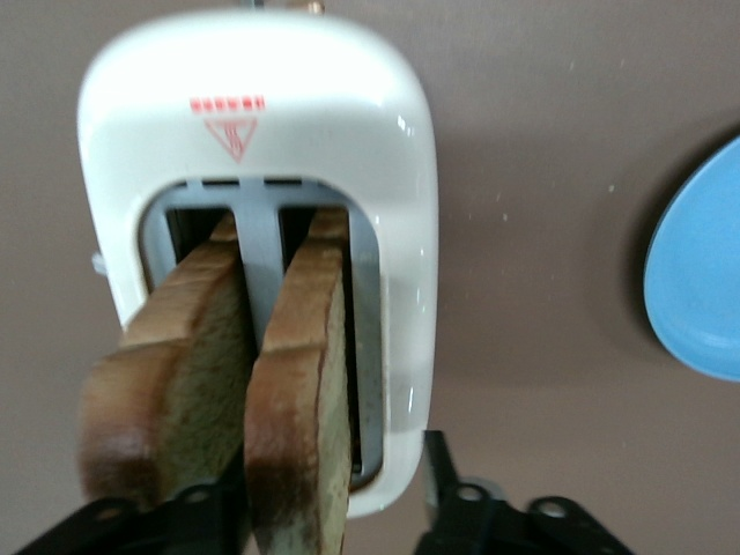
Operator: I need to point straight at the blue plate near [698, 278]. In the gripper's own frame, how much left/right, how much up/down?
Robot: 0.243 meters right, 0.052 meters up
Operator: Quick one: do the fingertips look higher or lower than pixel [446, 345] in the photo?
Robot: lower
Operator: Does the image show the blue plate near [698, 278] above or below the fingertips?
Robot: above
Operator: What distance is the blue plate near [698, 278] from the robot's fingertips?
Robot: about 0.295 meters
